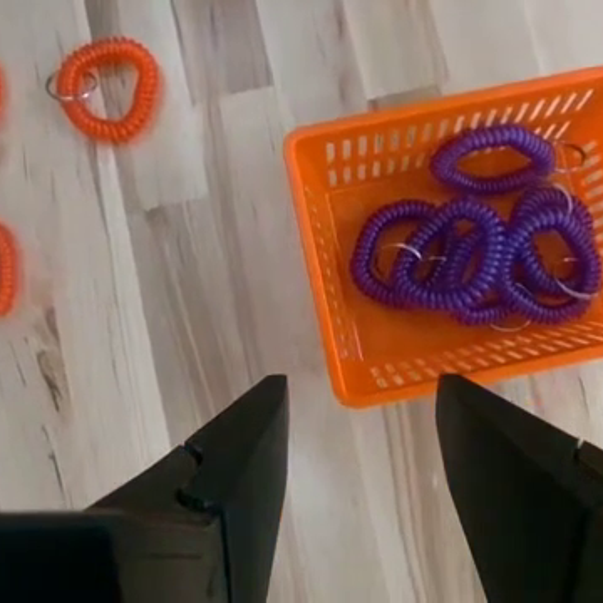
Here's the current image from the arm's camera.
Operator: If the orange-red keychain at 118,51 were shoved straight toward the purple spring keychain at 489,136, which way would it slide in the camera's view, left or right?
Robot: Right
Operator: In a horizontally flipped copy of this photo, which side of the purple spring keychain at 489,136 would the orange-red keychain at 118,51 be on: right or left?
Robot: Right
